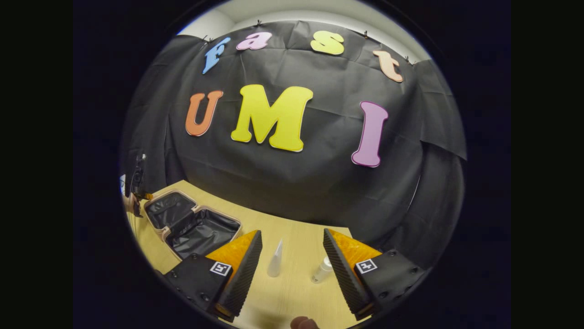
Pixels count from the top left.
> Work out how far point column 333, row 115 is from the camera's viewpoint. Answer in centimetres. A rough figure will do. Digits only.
56
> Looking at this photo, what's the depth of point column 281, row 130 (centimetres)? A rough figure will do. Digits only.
62
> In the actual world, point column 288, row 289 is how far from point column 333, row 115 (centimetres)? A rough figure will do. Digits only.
73
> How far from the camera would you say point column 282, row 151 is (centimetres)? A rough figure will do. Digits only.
64
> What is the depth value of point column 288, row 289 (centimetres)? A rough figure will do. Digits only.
32
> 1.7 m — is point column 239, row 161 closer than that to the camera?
Yes
